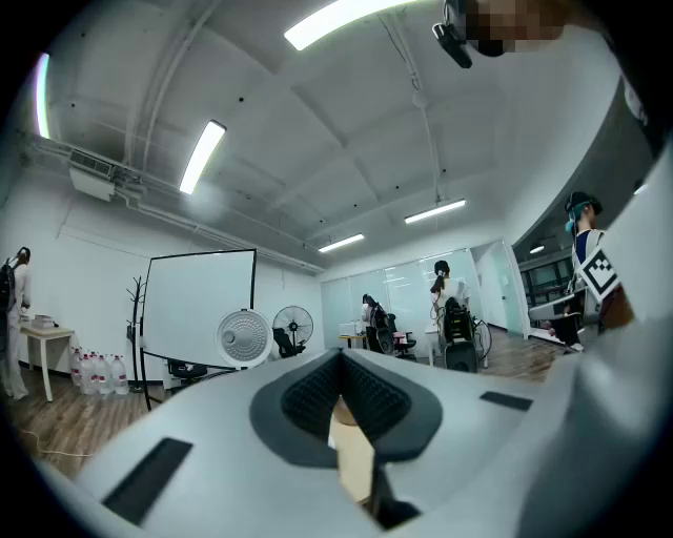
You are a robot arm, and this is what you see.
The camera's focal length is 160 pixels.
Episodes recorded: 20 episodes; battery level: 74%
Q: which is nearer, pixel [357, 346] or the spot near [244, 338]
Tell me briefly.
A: Pretty sure it's the spot near [244, 338].
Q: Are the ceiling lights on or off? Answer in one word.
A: On
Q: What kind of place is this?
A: It is a large indoor room with white walls, like an office or workshop.
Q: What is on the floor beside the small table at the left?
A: A group of clear plastic bottles is on the floor beside the small table.
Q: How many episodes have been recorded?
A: 20 episodes have been recorded.
